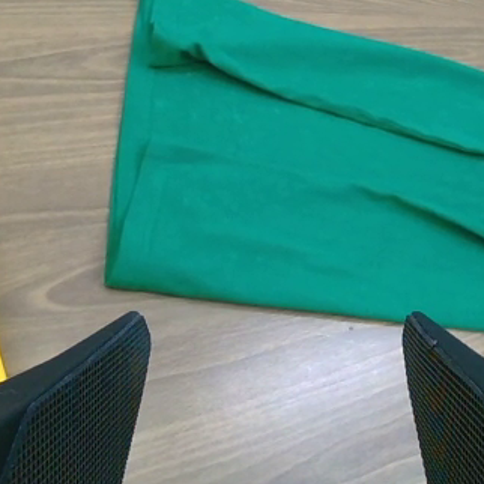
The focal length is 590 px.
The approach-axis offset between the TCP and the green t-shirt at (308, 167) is 0.253 metres.
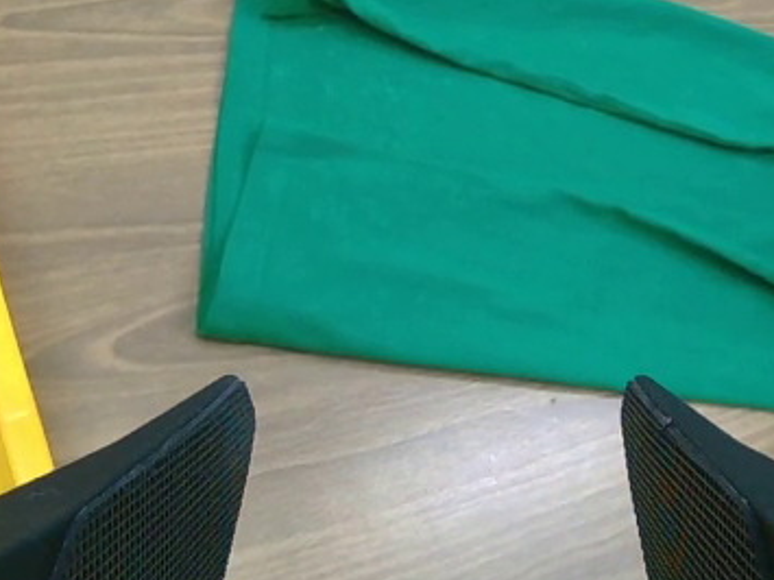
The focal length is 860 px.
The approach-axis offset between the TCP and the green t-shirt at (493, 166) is 0.252 metres.
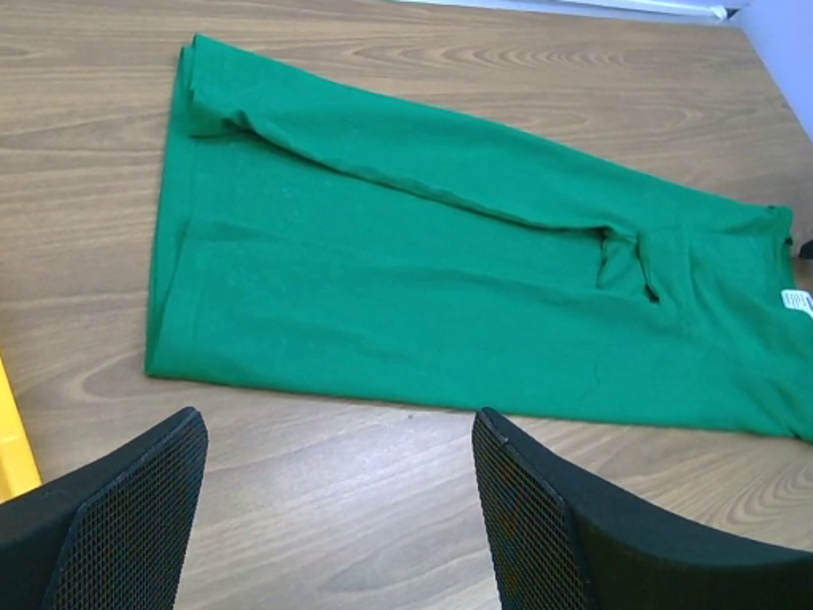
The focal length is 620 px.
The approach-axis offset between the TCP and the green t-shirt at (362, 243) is 0.255 metres.
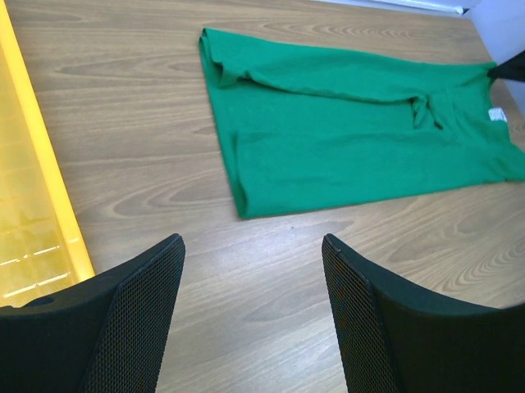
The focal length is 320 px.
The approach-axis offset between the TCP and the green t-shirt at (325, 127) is 0.292 metres.
